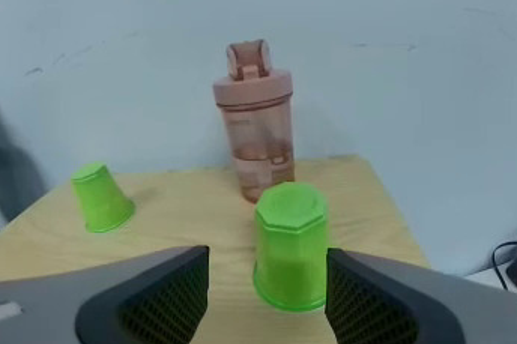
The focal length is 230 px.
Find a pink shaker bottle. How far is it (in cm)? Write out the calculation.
Position in the image: (256, 123)
Endpoints: (225, 128), (290, 109)
Apparent size = √((290 − 225)² + (128 − 109)²) = 68 px
Real size ≈ 7.1 cm
Distance = focal length × real size ÷ apparent size = 230 × 7.1 ÷ 68 = 24.0 cm
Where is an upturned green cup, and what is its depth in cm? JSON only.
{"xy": [290, 245], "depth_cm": 12.8}
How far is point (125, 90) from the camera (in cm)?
37.4
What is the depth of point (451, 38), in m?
0.30
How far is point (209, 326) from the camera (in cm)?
13.5
